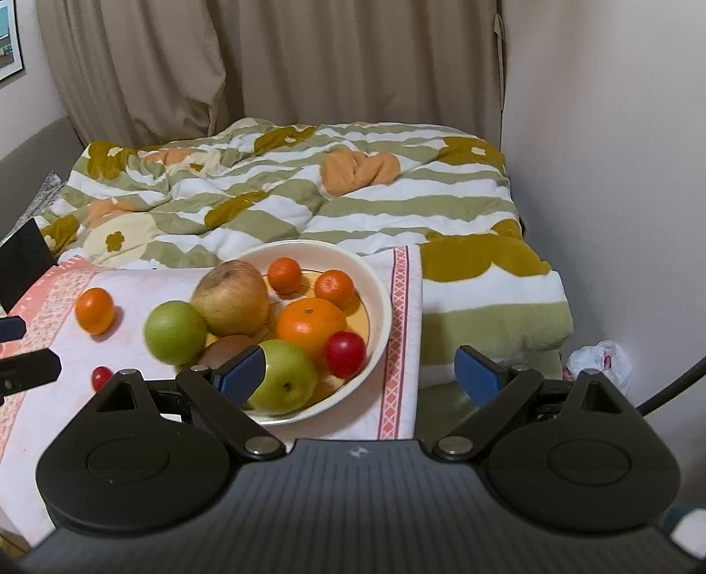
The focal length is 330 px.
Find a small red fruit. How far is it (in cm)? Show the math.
Pixel: (345, 348)
Opposite edges: (324, 355), (366, 355)
Apparent size = 366 - 324 = 42 px
Actual size ≈ 3.0 cm
Distance = focal length · actual size / apparent size = 330 · 3.0 / 42 = 23.6 cm
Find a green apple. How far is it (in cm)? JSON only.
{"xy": [177, 332], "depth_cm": 21.8}
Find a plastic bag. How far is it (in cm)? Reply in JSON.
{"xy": [596, 360], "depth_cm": 49.6}
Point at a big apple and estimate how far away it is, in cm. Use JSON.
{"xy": [232, 298], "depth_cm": 25.5}
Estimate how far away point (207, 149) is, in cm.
111.5
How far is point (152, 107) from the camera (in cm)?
115.3
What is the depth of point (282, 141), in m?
1.119
